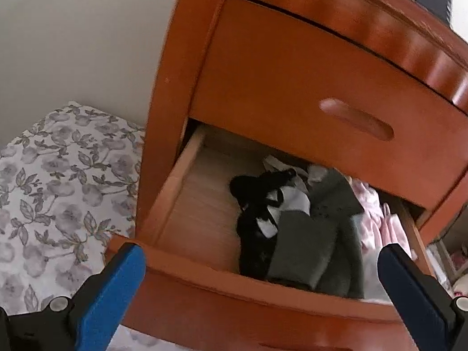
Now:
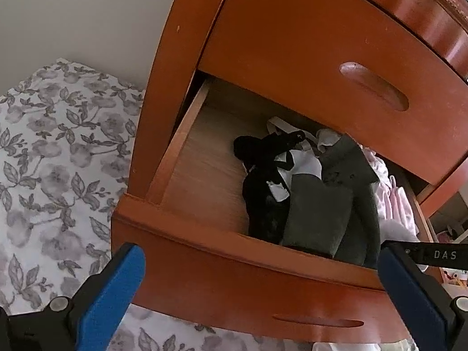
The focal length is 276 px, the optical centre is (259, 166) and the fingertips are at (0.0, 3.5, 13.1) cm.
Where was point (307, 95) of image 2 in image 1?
[291, 134]
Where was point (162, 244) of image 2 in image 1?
[157, 278]
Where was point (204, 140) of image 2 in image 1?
[202, 181]
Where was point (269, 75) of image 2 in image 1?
[254, 119]
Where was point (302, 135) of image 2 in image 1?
[292, 172]
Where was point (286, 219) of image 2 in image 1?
[273, 253]
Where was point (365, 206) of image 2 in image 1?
[348, 238]
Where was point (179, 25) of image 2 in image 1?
[167, 77]
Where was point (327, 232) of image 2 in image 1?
[308, 264]
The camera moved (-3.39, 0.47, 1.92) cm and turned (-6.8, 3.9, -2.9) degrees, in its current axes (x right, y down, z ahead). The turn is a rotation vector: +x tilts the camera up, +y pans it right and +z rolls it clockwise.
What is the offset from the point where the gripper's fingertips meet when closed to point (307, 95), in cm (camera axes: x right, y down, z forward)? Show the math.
Same point in image 1: (291, 134)
Lens distortion: small
Corrected for the turn = (291, 134) rotated by (6.8, -3.9, 2.9) degrees = (275, 102)
Shift in x = 275 - 307 = -32 px
Pixels from centre = 275 - 259 = 16 px
Depth = (focal length * move right - pixels from centre * move ahead) / shift = (276 * (-3.39) - 16 * 1.92) / (-32) = (-935.64 - 30.72) / (-32) = -966.36 / (-32) = 30.2 cm
Right of the camera: about 5.4 cm
Down from the camera: about -8.1 cm
From the fingertips = (right, down, depth) - fingertips = (5.4, -8.1, 30.2) - (0.0, 3.5, 13.1) = (5.4, -11.6, 17.1) cm
Between the fingers? no
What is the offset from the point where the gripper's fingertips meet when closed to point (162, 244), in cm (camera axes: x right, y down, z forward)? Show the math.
Same point in image 1: (157, 278)
Lens distortion: too large to triangulate
Estimated depth: about 14.4 cm
Right of the camera: about -5.5 cm
Down from the camera: about 4.4 cm
From the fingertips = (right, down, depth) - fingertips = (-5.5, 4.4, 14.4) - (0.0, 3.5, 13.1) = (-5.5, 0.9, 1.3) cm
Between the fingers? no
